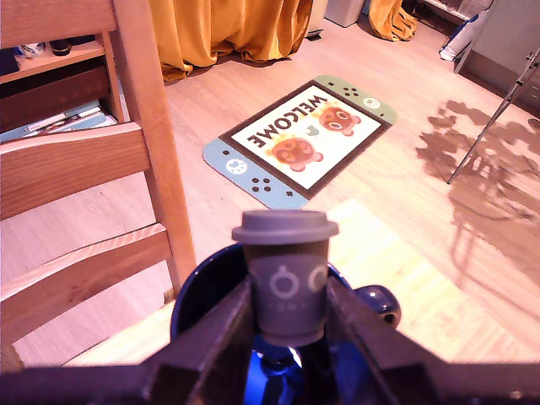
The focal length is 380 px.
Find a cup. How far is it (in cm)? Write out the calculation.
Pixel: (283, 242)
Endpoints: (285, 210), (285, 345)
Apparent size = 345 - 210 = 135 px
Physical size: about 4.1 cm
Depth = focal length * physical size / apparent size = 380 * 4.1 / 135 = 11.5 cm
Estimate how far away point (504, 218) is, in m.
1.334
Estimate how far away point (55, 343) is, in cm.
87.6
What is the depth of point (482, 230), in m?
1.282
